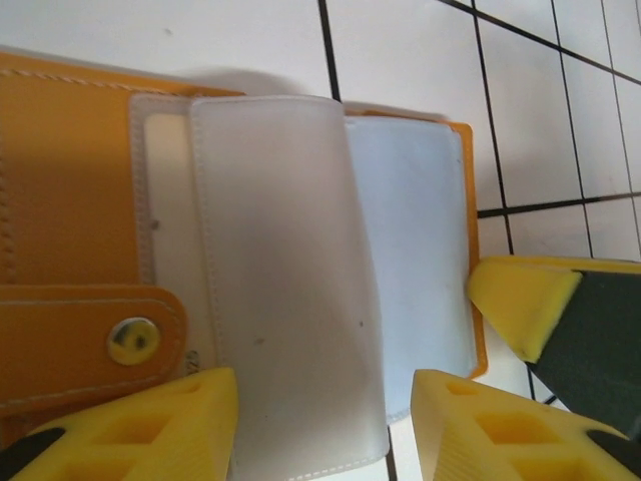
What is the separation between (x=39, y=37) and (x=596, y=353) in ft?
0.554

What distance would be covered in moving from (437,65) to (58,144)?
0.490ft

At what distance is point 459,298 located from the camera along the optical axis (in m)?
0.152

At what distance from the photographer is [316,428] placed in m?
0.099

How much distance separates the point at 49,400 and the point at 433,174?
0.417 feet

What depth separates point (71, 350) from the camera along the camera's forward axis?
0.234 feet

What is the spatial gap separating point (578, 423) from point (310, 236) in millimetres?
65

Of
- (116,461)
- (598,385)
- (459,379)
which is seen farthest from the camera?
(598,385)

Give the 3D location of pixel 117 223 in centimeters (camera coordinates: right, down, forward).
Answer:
(-4.4, -0.4, 8.6)

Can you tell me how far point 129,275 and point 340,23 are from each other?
11.0 centimetres

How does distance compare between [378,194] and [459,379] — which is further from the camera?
[378,194]

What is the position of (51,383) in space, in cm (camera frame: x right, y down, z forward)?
(-4.7, 2.5, 6.9)

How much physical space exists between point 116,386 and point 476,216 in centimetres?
14.6

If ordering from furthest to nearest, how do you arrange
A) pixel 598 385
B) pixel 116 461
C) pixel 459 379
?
pixel 598 385, pixel 459 379, pixel 116 461

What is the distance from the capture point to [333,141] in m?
0.102

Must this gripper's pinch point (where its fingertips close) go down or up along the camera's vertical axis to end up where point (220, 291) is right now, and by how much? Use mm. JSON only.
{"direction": "up", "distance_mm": 23}

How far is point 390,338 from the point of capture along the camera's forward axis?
12.7cm

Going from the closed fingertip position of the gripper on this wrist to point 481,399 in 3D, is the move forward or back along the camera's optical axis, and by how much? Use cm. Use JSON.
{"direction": "back", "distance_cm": 1.9}

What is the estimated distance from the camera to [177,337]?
0.084 m

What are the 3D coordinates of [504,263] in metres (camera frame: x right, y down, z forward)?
(0.070, 0.008, 0.148)

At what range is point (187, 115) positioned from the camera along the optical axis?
0.096m

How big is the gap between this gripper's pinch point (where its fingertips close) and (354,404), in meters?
0.015

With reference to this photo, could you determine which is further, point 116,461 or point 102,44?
point 102,44

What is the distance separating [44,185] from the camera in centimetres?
7.9

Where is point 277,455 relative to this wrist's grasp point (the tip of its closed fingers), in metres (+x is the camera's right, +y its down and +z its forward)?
(-0.011, 0.018, 0.002)

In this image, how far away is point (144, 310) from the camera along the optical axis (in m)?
0.080
